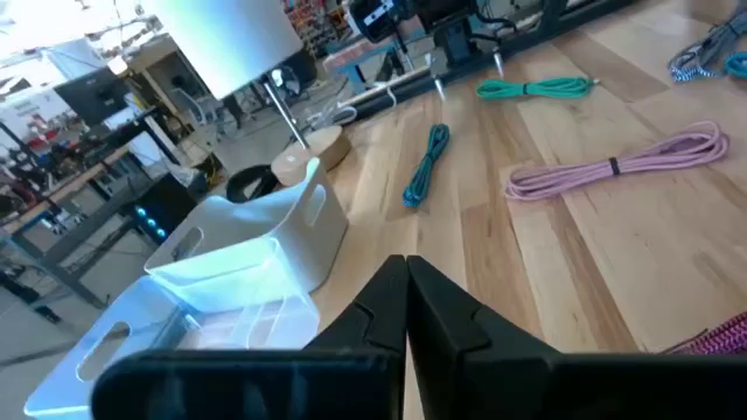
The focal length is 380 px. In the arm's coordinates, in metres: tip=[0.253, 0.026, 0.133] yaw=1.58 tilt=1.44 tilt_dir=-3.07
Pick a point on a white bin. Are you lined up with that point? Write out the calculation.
White bin: pixel (248, 245)
Spot straight below the gripper: below the image
Error right in the image ≈ -0.157 m
Error up in the image ≈ 0.188 m
Image right, in the arm's axes = (cos(yaw), sin(yaw)) = (cos(1.58), sin(1.58)) = (-0.009, 1.000)
Image up, in the arm's axes = (-sin(yaw), cos(yaw)) = (-1.000, -0.009)
Move = error right × image right + error up × image up = -0.157 × (-0.009, 1.000) + 0.188 × (-1.000, -0.009) = (-0.187, -0.159) m
Goal = tip + move = (0.253, 0.026) + (-0.187, -0.159) = (0.066, -0.133) m
Length of the move = √((-0.187)² + (-0.159)²) = 0.245 m
Lined up (within 0.02 m)? 0.245 ≥ 0.02, so no
